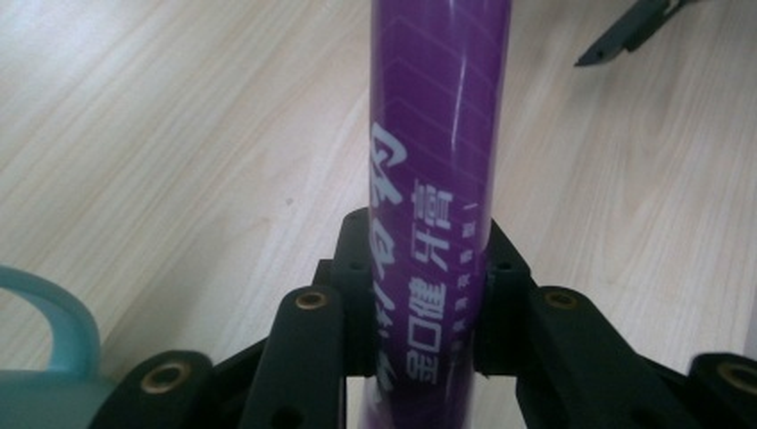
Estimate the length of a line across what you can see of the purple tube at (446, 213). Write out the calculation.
Physical size: about 2.2 cm
Edges: (369, 211), (489, 215)
Size in the image = sqrt((489 - 369)^2 + (215 - 211)^2) = 120 px
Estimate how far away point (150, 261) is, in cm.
18.6
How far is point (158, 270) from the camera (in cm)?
18.5
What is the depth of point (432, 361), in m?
0.075
